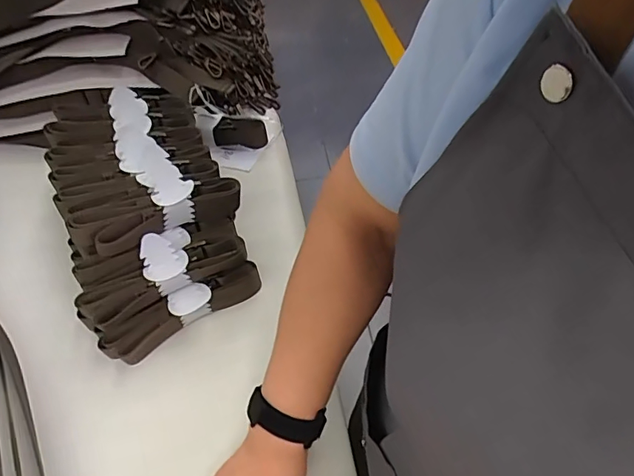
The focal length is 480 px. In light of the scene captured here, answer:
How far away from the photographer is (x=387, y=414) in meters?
0.391

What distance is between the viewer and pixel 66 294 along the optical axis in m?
0.606

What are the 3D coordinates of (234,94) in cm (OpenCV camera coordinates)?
(-14.5, -25.3, 84.1)

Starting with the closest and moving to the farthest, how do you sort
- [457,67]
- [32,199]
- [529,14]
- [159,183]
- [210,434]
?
[529,14]
[457,67]
[210,434]
[159,183]
[32,199]

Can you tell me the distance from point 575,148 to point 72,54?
0.870m

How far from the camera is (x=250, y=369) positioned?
1.835 ft

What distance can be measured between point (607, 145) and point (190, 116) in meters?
0.612

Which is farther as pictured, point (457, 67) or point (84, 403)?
point (84, 403)

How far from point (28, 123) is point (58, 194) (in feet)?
1.133

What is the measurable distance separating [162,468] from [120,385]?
0.106 meters

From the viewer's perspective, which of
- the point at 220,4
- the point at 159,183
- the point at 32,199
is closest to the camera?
the point at 159,183

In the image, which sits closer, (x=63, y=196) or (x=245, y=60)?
(x=63, y=196)

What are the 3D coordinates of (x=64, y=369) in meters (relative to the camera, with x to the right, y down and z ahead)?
(-0.287, 0.149, 0.542)

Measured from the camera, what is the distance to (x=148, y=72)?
823mm

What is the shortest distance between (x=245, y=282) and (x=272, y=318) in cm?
5.5

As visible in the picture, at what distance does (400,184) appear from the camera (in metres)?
0.316

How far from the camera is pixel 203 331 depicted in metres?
0.582

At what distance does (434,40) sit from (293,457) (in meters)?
0.335

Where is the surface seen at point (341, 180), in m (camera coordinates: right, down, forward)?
(0.019, -0.044, 0.370)

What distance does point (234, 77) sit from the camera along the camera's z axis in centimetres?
84.8

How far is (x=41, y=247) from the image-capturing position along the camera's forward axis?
26.55 inches

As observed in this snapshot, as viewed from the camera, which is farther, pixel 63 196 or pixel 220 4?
pixel 220 4

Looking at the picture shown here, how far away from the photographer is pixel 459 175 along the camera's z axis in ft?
0.790
